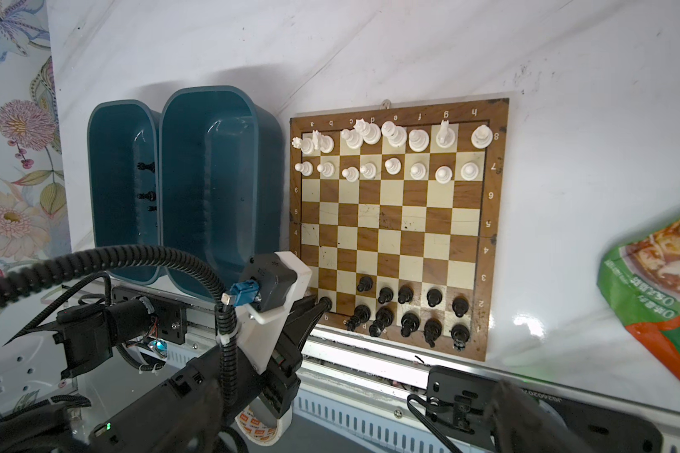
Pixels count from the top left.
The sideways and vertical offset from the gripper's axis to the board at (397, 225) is 1.9 in to the right and 1.5 in down.
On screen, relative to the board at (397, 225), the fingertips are lower.
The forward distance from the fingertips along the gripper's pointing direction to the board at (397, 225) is 8.5 in.
